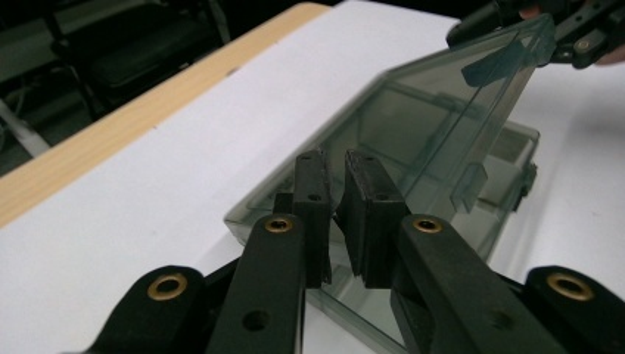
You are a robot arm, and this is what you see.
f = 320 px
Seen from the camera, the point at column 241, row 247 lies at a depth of 236 millimeters.
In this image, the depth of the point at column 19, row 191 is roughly 314 millimeters.
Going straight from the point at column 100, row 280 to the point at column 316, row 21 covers 426 millimeters.
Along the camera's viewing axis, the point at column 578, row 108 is 319 millimeters out.
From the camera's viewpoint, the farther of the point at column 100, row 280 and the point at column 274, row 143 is the point at column 274, row 143.
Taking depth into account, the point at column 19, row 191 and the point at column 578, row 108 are 563 millimeters apart.
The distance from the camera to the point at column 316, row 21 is 476 millimeters.
